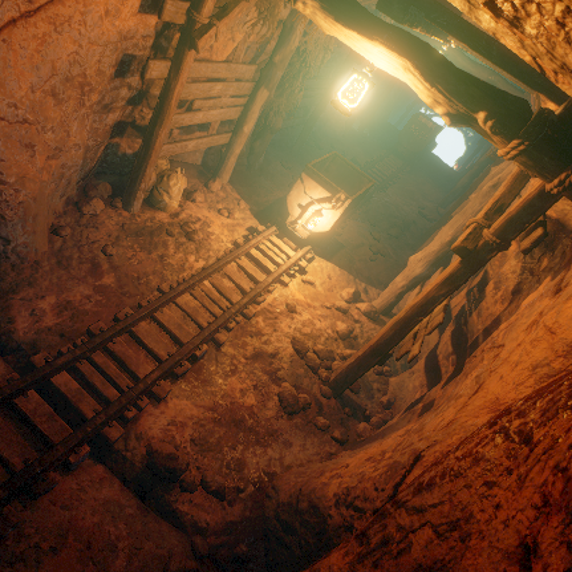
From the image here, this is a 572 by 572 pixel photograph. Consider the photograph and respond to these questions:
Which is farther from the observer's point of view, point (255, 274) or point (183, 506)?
point (255, 274)

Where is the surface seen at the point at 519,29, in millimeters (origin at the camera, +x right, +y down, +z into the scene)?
(1258, -1400, 2422)

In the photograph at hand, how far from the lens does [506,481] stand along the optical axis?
2244 mm

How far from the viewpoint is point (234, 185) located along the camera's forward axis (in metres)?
8.91

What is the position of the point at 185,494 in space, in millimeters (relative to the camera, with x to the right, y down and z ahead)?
(-999, 2029, 4110)

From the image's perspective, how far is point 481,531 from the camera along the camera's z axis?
2.17 meters

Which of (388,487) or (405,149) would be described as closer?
(388,487)

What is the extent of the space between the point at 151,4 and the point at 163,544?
566 centimetres

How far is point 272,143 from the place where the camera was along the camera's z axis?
11.6m

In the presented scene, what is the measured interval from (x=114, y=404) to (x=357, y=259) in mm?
6526

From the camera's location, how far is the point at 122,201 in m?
6.46

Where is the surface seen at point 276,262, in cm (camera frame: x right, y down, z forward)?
(-20, -43, 755)

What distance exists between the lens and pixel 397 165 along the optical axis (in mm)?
15089

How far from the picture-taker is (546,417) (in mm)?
2297

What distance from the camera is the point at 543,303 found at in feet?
12.4

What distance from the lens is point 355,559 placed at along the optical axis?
270 cm

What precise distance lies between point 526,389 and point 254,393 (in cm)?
330

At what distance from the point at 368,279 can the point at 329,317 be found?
2.13 m

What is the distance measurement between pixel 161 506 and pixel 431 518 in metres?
2.66

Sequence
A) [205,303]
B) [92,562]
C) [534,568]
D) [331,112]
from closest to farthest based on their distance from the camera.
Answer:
[534,568]
[92,562]
[205,303]
[331,112]

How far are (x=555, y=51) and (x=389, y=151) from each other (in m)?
13.7

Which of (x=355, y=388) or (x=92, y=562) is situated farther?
(x=355, y=388)

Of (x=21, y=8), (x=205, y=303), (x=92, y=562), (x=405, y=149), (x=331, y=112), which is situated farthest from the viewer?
(x=405, y=149)
